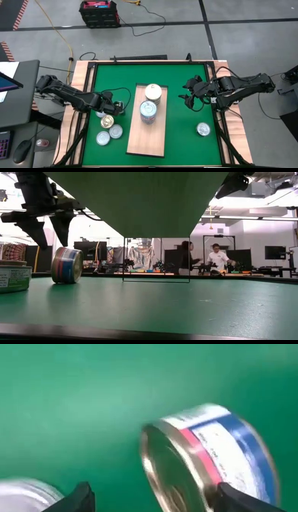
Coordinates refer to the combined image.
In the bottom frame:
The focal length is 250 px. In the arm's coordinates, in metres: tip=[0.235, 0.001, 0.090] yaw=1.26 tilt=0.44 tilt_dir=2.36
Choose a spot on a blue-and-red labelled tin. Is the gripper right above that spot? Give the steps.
Blue-and-red labelled tin: at (208, 485)
Spot straight below the gripper: (120, 482)
Gap right in the image: about 0.023 m
Gap up in the image: about 0.005 m
Image right, in the arm's axes = (cos(yaw), sin(yaw)) = (cos(1.26), sin(1.26)) = (0.306, 0.952)
Image up, in the arm's axes = (-sin(yaw), cos(yaw)) = (-0.952, 0.306)
Move = gap right * image right + gap up * image up = 0.023 * (0.306, 0.952) + 0.005 * (-0.952, 0.306) = (0.002, 0.023) m
Goal = tip + move = (0.235, 0.001) + (0.002, 0.023) = (0.237, 0.024) m
Distance to move = sqrt(0.002^2 + 0.023^2) = 0.023 m
Lined up (within 0.02 m)? 0.023 >= 0.02, so no
